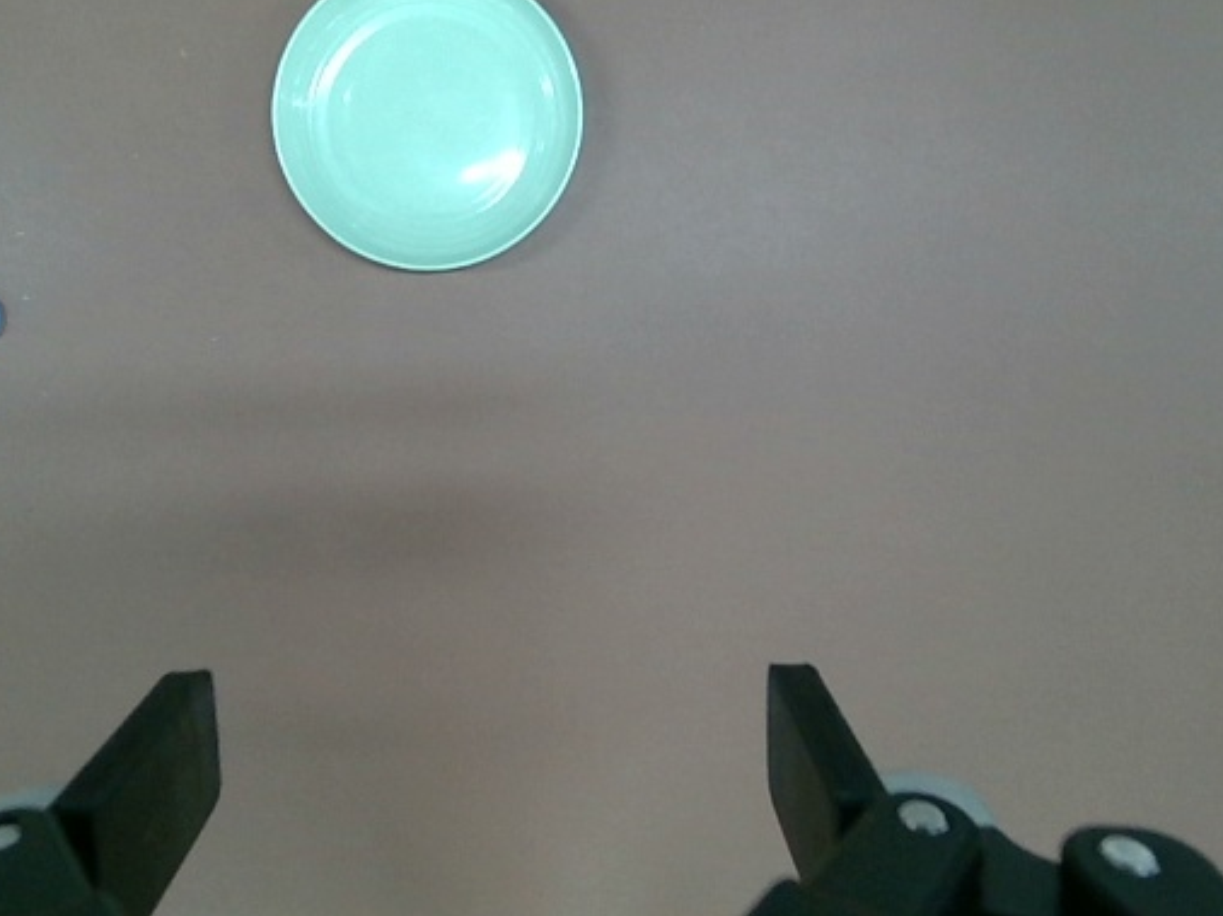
Planning a pinch grasp on the green plate @ column 429, row 85: how wide is it? No need to be exact. Answer in a sentence.
=> It measures about 8 in.
